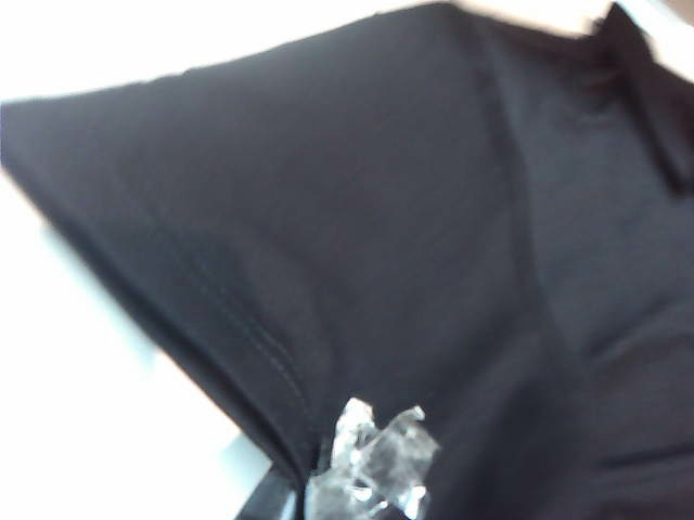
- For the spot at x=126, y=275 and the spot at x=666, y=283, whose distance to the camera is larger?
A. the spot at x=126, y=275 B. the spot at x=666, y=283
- B
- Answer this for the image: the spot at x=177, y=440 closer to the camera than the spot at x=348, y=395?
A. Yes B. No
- A
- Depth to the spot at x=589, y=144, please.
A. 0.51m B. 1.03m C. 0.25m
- C
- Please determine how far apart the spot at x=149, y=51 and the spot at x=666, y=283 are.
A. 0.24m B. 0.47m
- A
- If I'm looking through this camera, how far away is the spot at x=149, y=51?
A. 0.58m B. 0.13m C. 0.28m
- B
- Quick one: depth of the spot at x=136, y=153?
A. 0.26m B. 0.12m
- B
